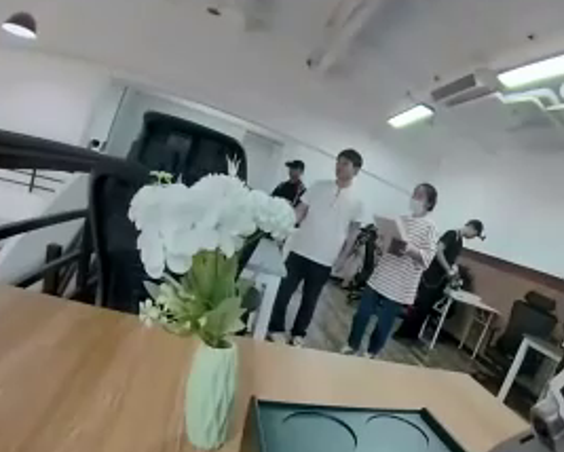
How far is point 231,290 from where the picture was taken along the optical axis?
32.8 centimetres

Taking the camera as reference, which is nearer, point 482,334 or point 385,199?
point 482,334

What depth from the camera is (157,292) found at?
305 millimetres

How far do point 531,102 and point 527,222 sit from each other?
1.471 m

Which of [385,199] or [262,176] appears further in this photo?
[262,176]

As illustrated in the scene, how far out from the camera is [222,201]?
291 millimetres

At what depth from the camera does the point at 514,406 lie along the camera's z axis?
2032 mm

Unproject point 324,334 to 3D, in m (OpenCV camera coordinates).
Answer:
(0.350, 0.995, 2.918)

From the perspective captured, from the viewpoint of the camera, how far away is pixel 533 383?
7.283 ft

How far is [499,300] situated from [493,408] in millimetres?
3509

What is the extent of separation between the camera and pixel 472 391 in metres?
0.623

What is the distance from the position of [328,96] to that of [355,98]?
45.9cm

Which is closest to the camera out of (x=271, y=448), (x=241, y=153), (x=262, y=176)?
(x=271, y=448)

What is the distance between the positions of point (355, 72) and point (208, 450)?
5710 mm

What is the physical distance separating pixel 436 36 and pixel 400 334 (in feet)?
11.445

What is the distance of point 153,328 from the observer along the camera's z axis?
63.4cm

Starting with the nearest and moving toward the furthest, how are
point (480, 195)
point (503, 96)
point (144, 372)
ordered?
point (144, 372), point (503, 96), point (480, 195)

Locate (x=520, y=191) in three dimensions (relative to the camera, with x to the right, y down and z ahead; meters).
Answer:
(2.938, -0.661, 3.476)

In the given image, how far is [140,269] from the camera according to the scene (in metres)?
0.985

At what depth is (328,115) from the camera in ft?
18.722

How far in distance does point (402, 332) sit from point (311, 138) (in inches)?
143.22

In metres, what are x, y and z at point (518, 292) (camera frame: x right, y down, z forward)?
(2.708, 0.646, 3.012)

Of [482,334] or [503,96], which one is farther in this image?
[482,334]
